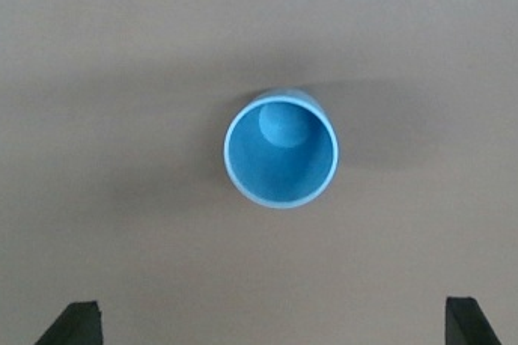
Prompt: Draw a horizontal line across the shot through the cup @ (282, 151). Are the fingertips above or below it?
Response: below

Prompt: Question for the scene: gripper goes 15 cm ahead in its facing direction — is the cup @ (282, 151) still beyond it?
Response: yes

